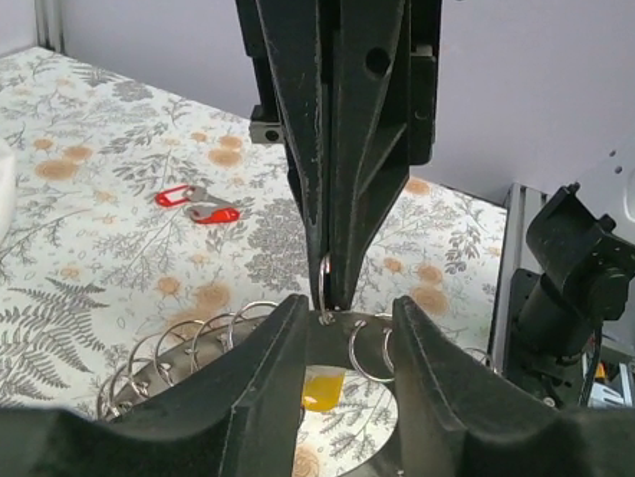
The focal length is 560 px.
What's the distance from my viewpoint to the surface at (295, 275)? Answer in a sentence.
The z-distance from the camera to the surface at (295, 275) is 53.3 cm.
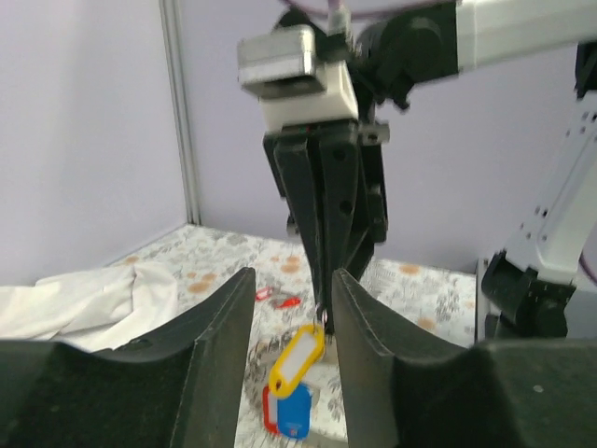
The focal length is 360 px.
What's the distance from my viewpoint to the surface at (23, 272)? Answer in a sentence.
The z-distance from the camera to the surface at (23, 272) is 63.8 cm.
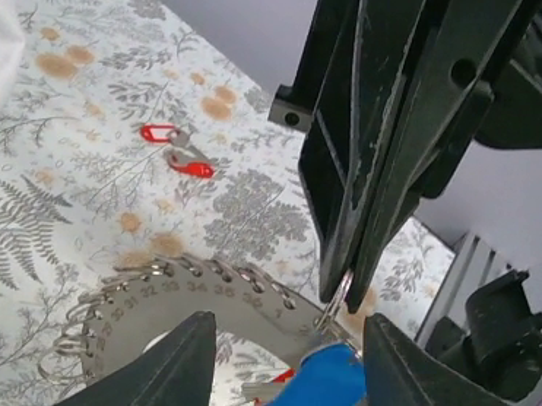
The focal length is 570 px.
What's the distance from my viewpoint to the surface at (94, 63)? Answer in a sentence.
The z-distance from the camera to the surface at (94, 63) is 64.7 cm.
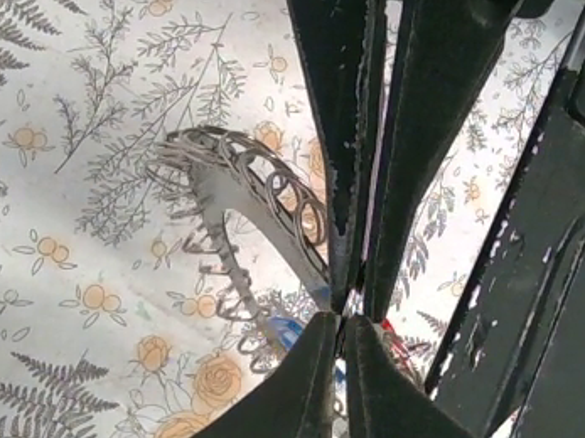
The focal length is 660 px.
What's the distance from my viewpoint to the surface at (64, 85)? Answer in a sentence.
The z-distance from the camera to the surface at (64, 85) is 37.8 cm.
